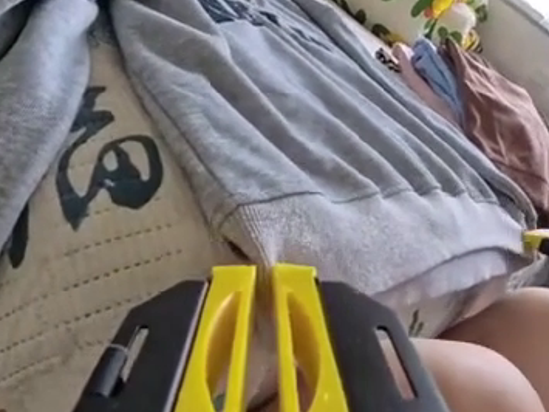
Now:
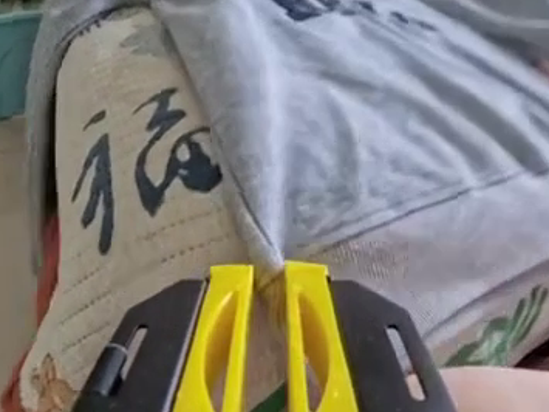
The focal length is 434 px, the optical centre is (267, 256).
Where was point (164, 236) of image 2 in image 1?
[88, 254]
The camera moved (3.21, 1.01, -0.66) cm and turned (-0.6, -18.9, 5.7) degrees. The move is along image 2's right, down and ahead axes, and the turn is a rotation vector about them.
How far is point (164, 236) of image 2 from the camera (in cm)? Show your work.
Match in image 1: (88, 254)
Lens distortion: too large to triangulate
Depth: about 19.8 cm
